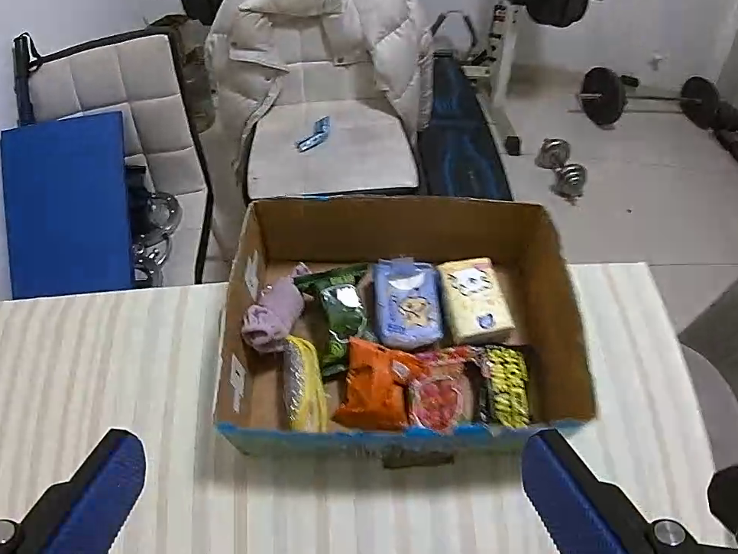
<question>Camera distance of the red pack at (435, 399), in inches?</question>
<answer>approx. 16.6 in</answer>
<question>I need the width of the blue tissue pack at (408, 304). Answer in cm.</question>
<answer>approx. 6.9 cm</answer>
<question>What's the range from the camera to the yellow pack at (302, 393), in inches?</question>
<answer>approx. 16.2 in</answer>
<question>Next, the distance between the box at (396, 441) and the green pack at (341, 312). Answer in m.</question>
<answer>approx. 0.146 m</answer>
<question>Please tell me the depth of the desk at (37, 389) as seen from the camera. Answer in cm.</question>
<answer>approx. 47.2 cm</answer>
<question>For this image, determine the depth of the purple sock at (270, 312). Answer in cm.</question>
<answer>approx. 44.9 cm</answer>
